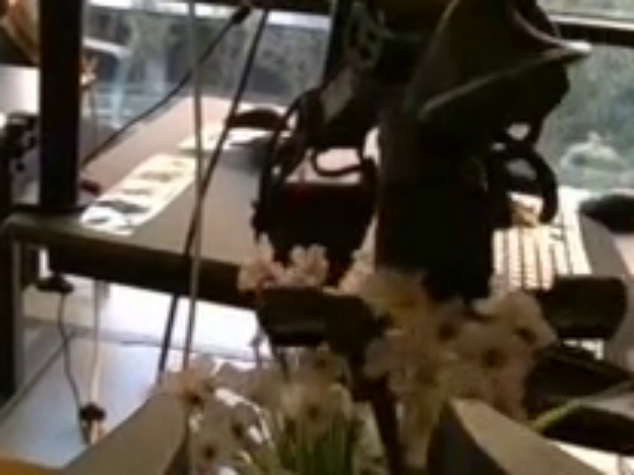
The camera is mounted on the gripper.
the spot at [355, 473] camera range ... 53.5 cm.
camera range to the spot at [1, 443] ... 236.7 cm.
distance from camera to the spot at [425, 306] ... 50.6 cm.
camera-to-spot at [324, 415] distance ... 52.3 cm.
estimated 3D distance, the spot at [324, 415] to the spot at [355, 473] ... 3.9 cm.
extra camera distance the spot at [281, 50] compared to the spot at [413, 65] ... 274.0 cm.
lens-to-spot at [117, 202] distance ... 112.2 cm.
